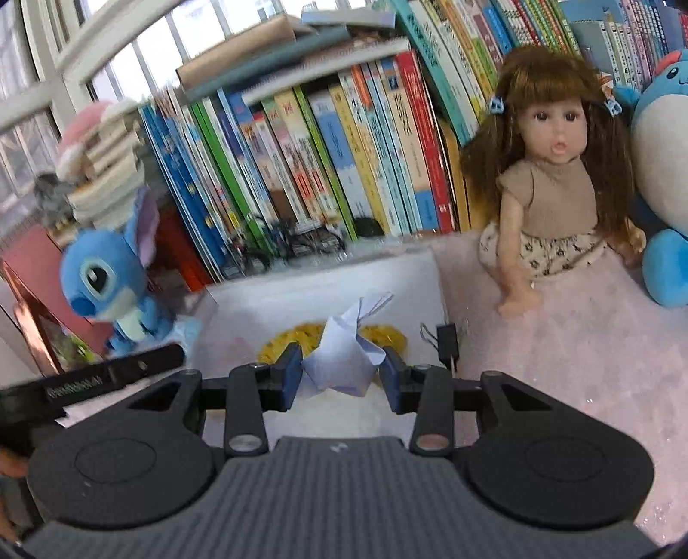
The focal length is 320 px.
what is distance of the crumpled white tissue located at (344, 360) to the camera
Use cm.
12.6 cm.
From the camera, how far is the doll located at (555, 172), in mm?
233 mm.
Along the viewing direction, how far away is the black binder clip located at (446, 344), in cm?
22.1 cm.
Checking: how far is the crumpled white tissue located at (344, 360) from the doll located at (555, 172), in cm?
25.6 cm.
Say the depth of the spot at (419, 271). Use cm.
33.8 cm.
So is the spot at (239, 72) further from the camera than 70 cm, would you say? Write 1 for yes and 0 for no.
0
